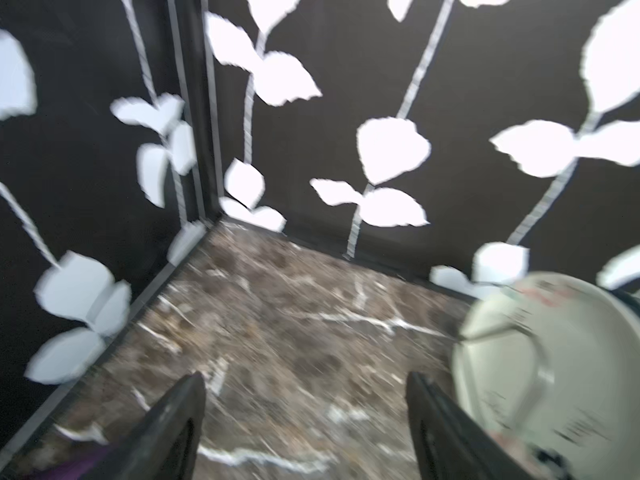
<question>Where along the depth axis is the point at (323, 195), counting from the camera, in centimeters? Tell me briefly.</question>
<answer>Relative to the camera, the point at (323, 195) sits at a depth of 47.7 centimeters.</answer>
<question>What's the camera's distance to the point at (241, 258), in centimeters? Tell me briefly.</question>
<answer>From the viewpoint of this photo, the point at (241, 258) is 46.4 centimeters away.</answer>
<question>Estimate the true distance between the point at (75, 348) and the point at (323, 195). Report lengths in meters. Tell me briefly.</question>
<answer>A string stretched from the point at (75, 348) to the point at (323, 195) would measure 0.407 meters.</answer>
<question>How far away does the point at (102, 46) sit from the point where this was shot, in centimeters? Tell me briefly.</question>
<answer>From where the picture was taken, the point at (102, 46) is about 26.4 centimeters away.</answer>
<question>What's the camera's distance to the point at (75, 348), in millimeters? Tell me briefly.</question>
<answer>From the lens, the point at (75, 348) is about 328 millimeters away.</answer>
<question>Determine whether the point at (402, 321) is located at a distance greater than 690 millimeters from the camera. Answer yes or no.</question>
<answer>no</answer>
